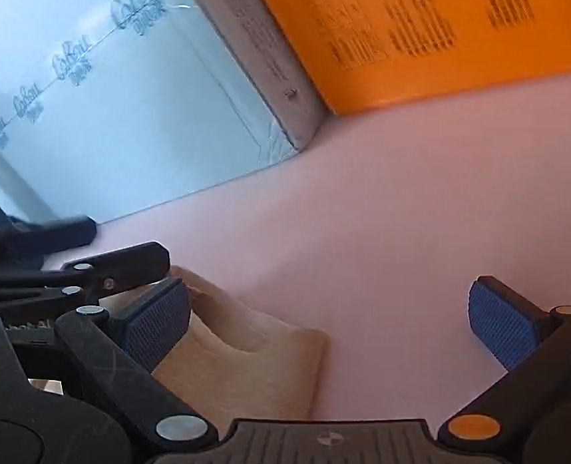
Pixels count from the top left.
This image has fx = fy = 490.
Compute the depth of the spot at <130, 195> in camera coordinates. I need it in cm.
~41.7 cm.
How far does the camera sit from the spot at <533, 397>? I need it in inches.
~2.5 in.
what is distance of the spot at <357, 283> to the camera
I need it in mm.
~204 mm.
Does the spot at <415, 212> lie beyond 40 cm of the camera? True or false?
False.
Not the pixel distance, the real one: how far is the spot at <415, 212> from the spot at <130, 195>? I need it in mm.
~279 mm.
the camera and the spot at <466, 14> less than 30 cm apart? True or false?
True.
